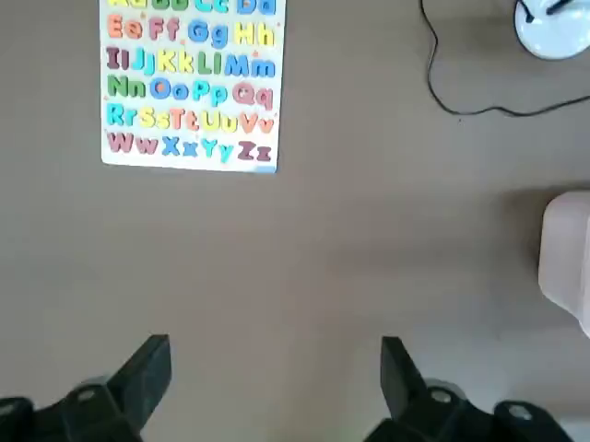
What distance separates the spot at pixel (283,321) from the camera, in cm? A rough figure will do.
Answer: 66 cm.
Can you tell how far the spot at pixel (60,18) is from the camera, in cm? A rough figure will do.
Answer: 58 cm.
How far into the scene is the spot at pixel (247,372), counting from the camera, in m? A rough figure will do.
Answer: 0.68 m.
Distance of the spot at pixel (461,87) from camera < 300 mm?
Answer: Nope.
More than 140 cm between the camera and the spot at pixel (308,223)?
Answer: Nope.
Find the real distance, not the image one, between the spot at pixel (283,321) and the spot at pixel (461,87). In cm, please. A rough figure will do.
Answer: 51 cm.
